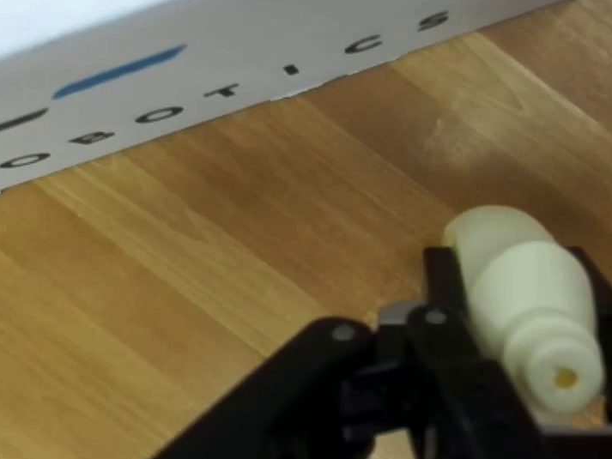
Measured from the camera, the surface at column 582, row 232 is 20.1 centimeters away.
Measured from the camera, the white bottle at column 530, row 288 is 13.2 centimeters away.
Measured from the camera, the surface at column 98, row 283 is 22.9 centimeters away.
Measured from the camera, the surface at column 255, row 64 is 16.1 centimeters away.
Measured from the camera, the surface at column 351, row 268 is 21.4 centimeters away.
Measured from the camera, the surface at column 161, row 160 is 22.3 centimeters away.
